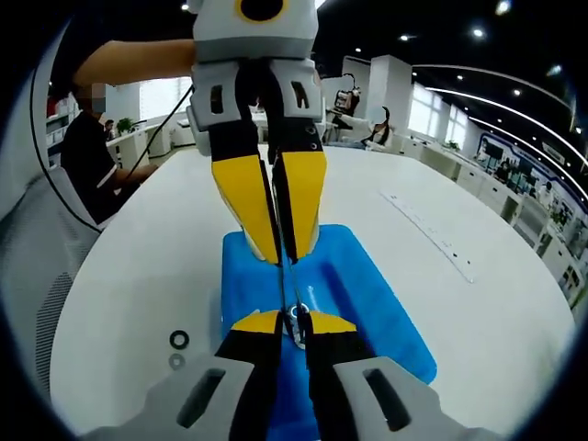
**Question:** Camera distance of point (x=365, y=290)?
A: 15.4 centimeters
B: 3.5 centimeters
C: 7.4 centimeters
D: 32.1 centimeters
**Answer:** A

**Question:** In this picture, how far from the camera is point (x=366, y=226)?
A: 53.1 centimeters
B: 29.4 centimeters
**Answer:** B

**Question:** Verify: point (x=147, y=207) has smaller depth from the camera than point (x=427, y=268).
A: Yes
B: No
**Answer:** B

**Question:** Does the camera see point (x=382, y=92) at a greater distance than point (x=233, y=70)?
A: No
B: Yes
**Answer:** B

